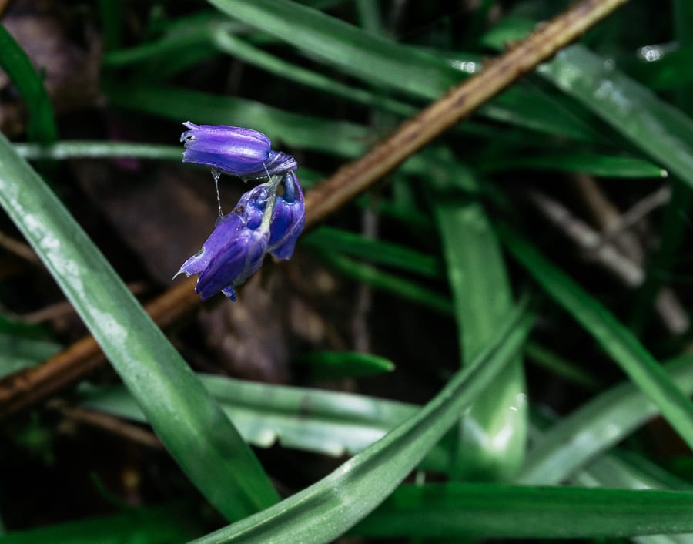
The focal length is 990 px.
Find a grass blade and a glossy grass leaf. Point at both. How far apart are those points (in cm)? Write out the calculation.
Grass blade: at (474, 330), depth ~ 17.5 cm
Glossy grass leaf: at (292, 418), depth ~ 15.9 cm
Difference in the image plane ~ 3.4 cm
Depth difference = 17.5 - 15.9 = 1.6 cm
Distance = sqrt(difference in the image plane**2 + depth difference**2) = sqrt(3.4**2 + 1.6**2) = 3.8 cm
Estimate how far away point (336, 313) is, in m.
0.202
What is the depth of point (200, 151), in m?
0.119
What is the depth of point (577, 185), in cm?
22.3
